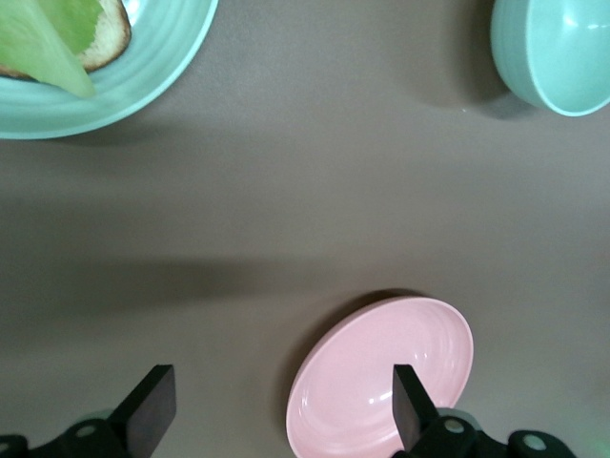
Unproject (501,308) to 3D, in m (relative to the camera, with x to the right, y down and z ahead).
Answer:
(0.214, 0.084, 0.406)

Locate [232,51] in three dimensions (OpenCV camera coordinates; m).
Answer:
(-0.045, -0.109, 0.220)

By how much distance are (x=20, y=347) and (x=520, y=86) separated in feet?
1.226

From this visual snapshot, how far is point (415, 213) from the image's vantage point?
314 mm

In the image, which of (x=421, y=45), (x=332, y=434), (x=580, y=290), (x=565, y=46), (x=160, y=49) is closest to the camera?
(x=160, y=49)

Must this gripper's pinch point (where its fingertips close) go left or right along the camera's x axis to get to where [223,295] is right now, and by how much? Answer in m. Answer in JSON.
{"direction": "left", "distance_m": 0.052}

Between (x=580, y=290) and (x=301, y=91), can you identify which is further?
(x=580, y=290)

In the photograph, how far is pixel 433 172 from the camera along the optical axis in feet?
1.005

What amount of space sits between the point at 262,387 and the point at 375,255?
0.149m

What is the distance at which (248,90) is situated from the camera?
0.231m

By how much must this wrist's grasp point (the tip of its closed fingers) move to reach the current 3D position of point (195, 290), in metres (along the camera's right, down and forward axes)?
(-0.070, -0.021, 0.099)

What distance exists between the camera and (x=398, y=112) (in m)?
0.275

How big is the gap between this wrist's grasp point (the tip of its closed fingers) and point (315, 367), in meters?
0.168

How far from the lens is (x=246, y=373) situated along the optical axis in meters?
0.305

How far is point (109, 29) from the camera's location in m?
0.182

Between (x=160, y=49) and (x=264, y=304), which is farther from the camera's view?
(x=264, y=304)

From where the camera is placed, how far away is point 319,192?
27.4 centimetres

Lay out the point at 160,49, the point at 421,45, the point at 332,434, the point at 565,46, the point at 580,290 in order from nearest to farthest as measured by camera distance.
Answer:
the point at 160,49 < the point at 421,45 < the point at 565,46 < the point at 332,434 < the point at 580,290

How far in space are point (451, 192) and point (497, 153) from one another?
5.6cm

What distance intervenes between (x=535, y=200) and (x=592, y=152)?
0.082m

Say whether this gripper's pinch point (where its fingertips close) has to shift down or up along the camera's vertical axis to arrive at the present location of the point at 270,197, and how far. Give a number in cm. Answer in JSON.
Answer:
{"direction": "up", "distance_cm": 8.8}

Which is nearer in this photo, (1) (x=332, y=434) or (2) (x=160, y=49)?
(2) (x=160, y=49)

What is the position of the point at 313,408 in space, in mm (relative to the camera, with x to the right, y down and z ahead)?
(5, 161, 337)

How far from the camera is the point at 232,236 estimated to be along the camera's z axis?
0.259 meters

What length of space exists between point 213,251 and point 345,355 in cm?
15.9

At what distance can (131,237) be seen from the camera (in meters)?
0.234
